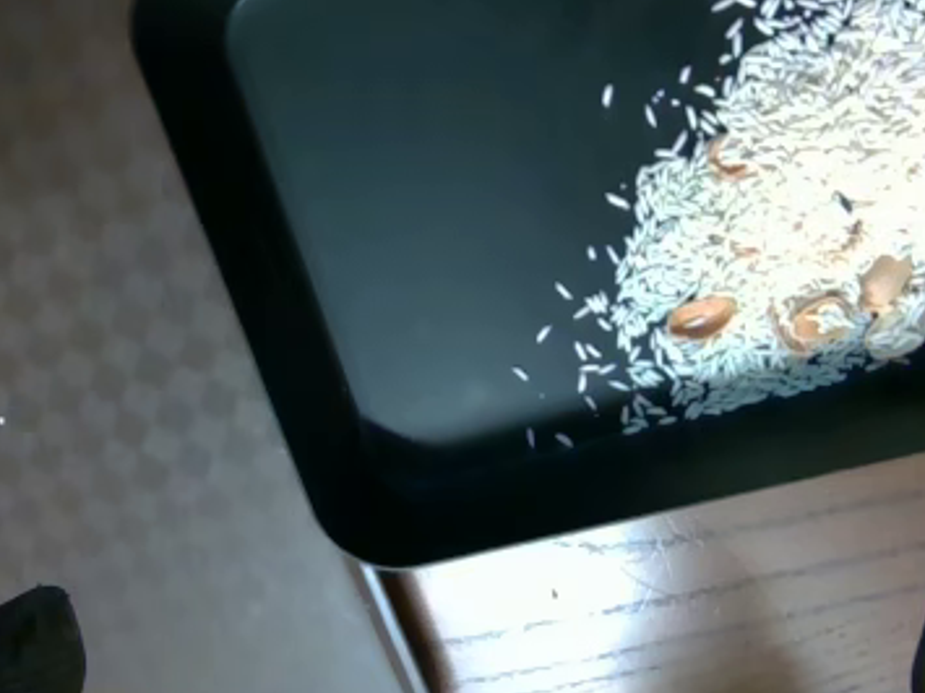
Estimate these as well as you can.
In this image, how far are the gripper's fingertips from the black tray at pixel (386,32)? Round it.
21cm
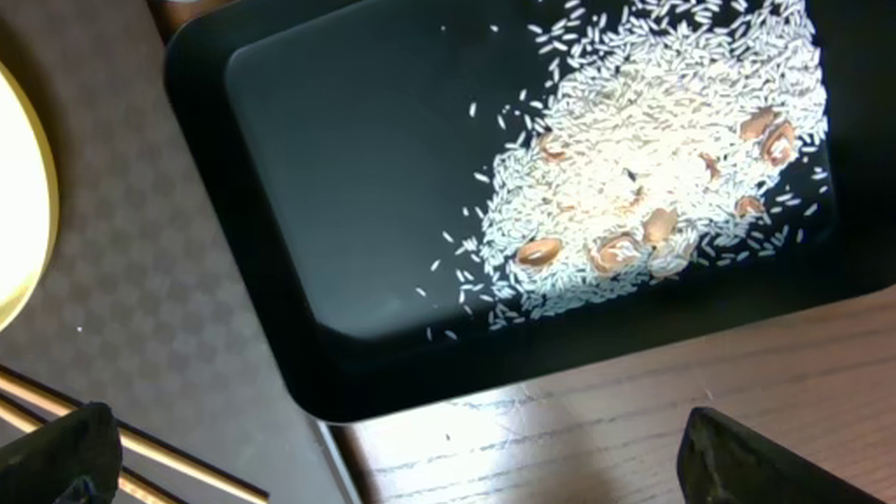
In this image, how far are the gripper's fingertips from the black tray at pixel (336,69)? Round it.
20cm
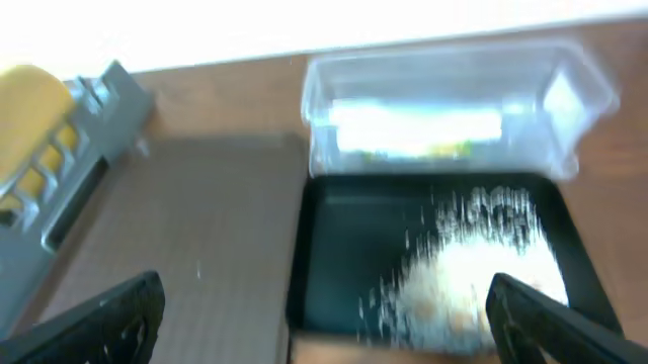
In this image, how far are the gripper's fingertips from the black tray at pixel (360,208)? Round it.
31cm
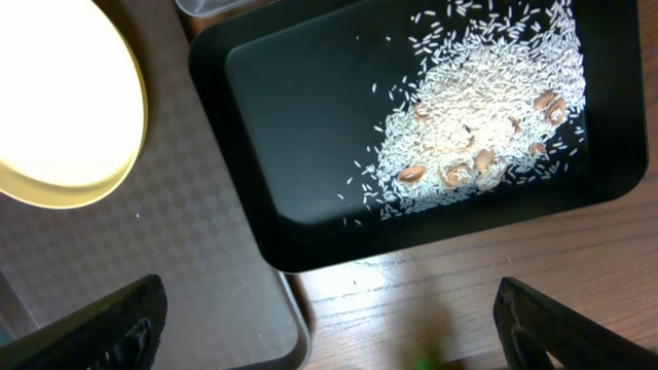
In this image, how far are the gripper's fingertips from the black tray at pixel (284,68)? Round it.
20cm
